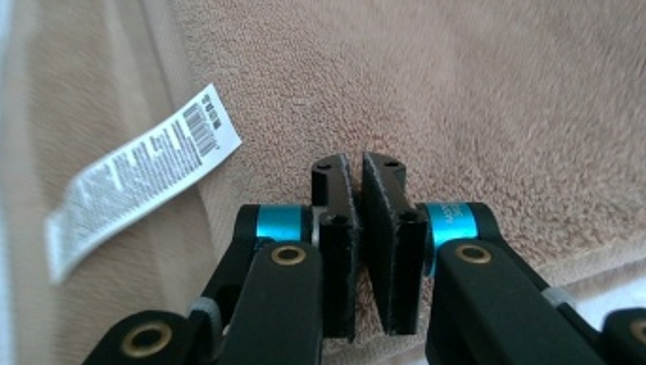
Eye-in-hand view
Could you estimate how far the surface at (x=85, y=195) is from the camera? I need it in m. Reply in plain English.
The z-distance from the camera to the surface at (x=85, y=195) is 0.170 metres.

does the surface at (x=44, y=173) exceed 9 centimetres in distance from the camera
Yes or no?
Yes

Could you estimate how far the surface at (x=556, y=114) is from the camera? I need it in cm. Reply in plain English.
From where the picture was taken, the surface at (x=556, y=114) is about 18.6 centimetres away.

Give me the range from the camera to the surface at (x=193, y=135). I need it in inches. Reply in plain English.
The distance from the camera to the surface at (x=193, y=135) is 7.1 inches.

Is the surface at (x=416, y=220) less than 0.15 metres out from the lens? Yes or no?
Yes

